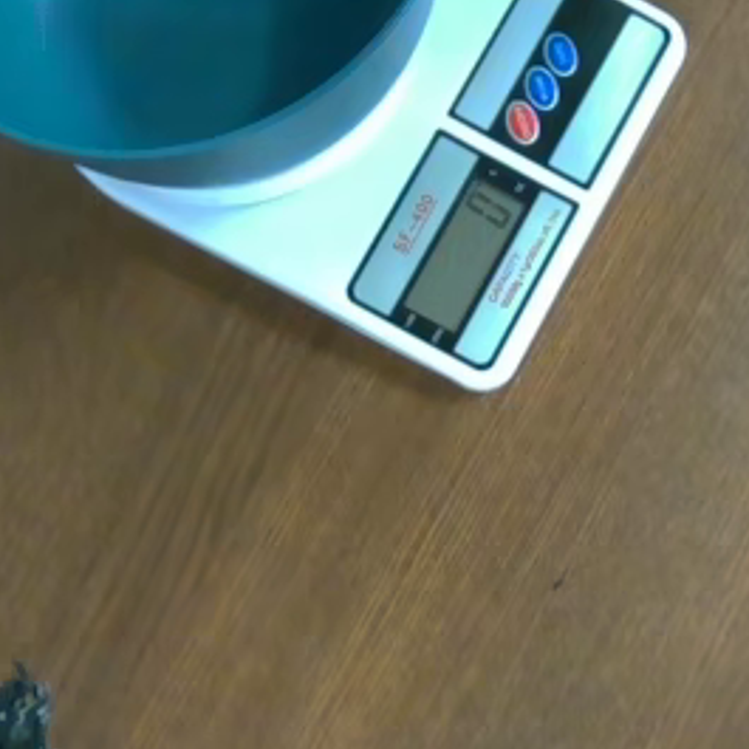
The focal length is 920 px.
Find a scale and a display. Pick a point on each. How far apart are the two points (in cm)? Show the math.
Scale: pixel (419, 233), depth ≈ 31.5 cm
Display: pixel (481, 224), depth ≈ 31.7 cm
Offset across the image ≈ 2.2 cm
Depth offset = 31.7 − 31.5 = 0.2 cm
Straight-line distance = √(offset across the image² + depth offset²) = √(2.2² + 0.2²) = 2.2 cm
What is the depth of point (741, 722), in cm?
30.4
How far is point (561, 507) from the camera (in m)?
0.318
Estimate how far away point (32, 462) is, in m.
0.330
